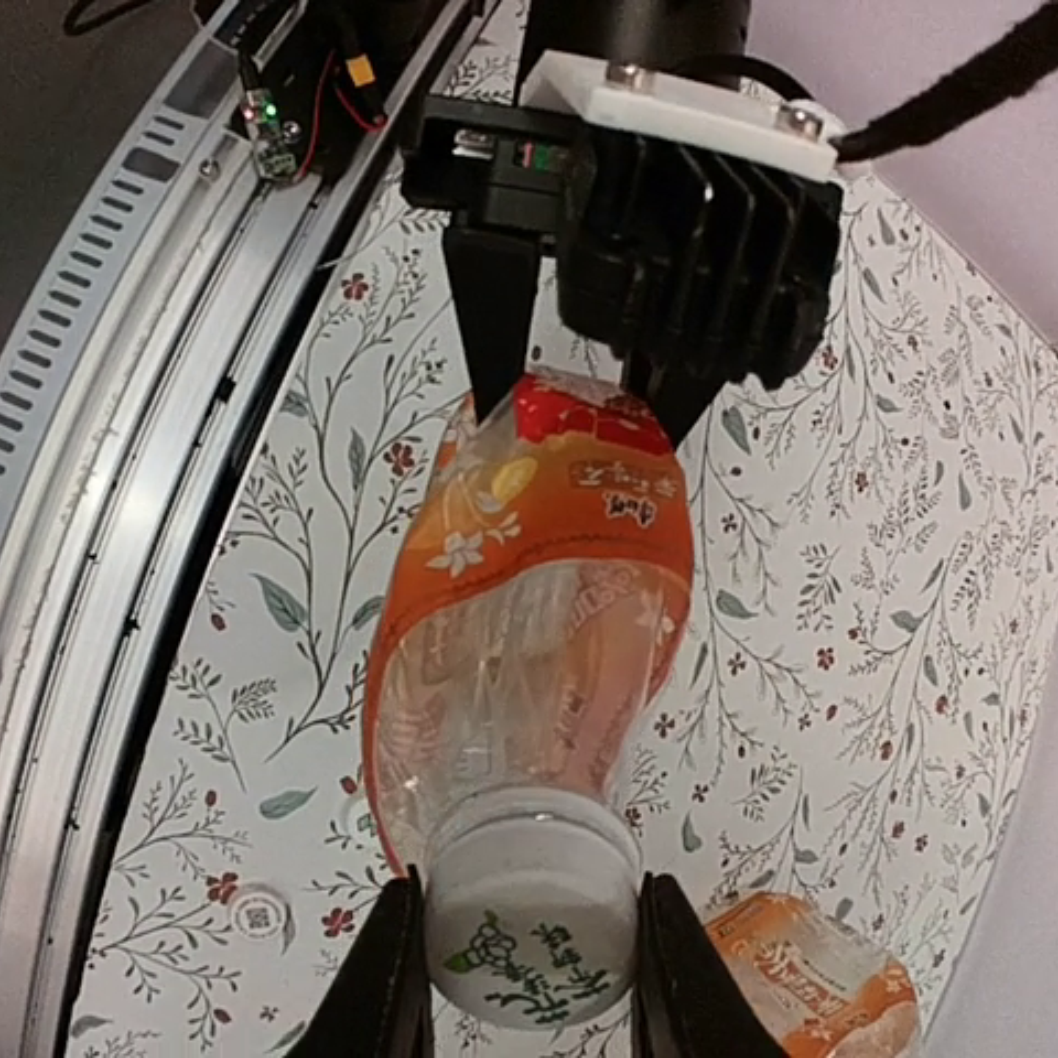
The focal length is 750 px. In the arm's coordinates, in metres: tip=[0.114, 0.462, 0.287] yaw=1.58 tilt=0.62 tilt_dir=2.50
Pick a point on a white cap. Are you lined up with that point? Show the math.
White cap: at (534, 865)
Going straight down, the gripper lands at: (531, 908)
Error right in the picture ≈ -0.003 m
Error up in the picture ≈ 0.011 m
Picture right, in the arm's axes = (cos(yaw), sin(yaw)) = (cos(1.58), sin(1.58)) = (-0.009, 1.000)
Picture up, in the arm's axes = (-sin(yaw), cos(yaw)) = (-1.000, -0.009)
Move = error right × picture right + error up × picture up = -0.003 × (-0.009, 1.000) + 0.011 × (-1.000, -0.009) = (-0.011, -0.003) m
Target = tip + move = (0.114, 0.462) + (-0.011, -0.003) = (0.103, 0.459) m
Length of the move = √((-0.011)² + (-0.003)²) = 0.011 m
Lined up (within 0.02 m)? 0.011 < 0.02, so yes
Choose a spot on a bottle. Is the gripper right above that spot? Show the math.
Bottle: at (530, 629)
Going straight down, the gripper lands at: (531, 908)
Error right in the picture ≈ 0.013 m
Error up in the picture ≈ 0.036 m
Picture right, in the arm's axes = (cos(yaw), sin(yaw)) = (cos(1.58), sin(1.58)) = (-0.009, 1.000)
Picture up, in the arm's axes = (-sin(yaw), cos(yaw)) = (-1.000, -0.009)
Move = error right × picture right + error up × picture up = 0.013 × (-0.009, 1.000) + 0.036 × (-1.000, -0.009) = (-0.036, 0.013) m
Target = tip + move = (0.114, 0.462) + (-0.036, 0.013) = (0.078, 0.475) m
Length of the move = √((-0.036)² + 0.013²) = 0.038 m
Lined up (within 0.02 m)? 0.038 ≥ 0.02, so no
